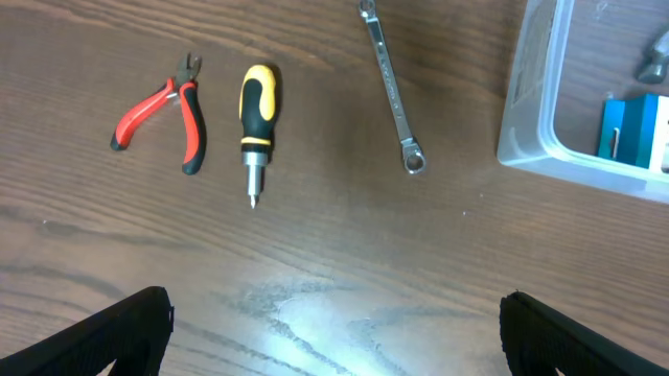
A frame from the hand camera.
Q1. Would shifting the gripper slightly leftward, as seen by the camera, bring it nearer to the wrench seen at <412, 153>?
A1. no

Q2. From the camera's view, is it untrue that the wrench seen at <412, 153> is not to the right of the yellow-and-black screwdriver seen at <258, 87>?
A2. yes

Q3. Assuming x increases rightward, does the container seen at <586, 38> have a smaller x-coordinate than the image's centre pixel?
A3. no

Q4. Suppose the picture is shown in a mirror. Does the container seen at <586, 38> then appear on the right?
A4. no

Q5. Measuring in pixels up from the bottom edge of the photo, is the yellow-and-black screwdriver seen at <258, 87> at a lesser height than the wrench seen at <412, 153>?
A5. no

